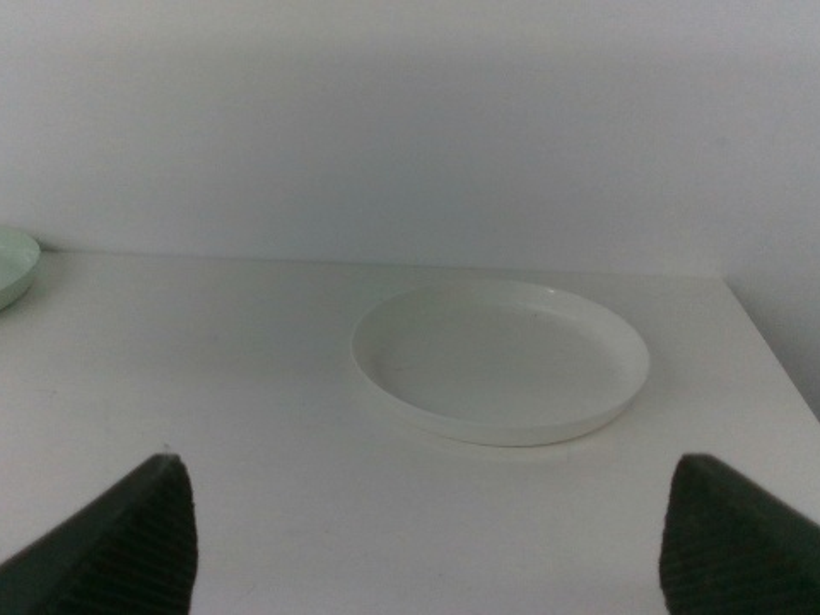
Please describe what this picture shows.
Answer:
A shallow, round white dish rests on a pale surface in front of a plain light wall, with part of a pale green dish at the left edge and two dark gripper fingers in the lower corners.
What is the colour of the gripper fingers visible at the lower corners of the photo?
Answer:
The gripper fingers are black.
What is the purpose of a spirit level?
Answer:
A spirit level is used to check whether a surface is horizontal or vertical.
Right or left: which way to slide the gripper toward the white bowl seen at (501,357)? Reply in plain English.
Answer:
I'd say right.
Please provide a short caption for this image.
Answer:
Round dish before a robotic gripper
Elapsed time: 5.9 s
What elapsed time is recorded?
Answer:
5.9 s
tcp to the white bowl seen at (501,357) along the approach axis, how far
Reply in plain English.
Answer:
36.4 cm forward.
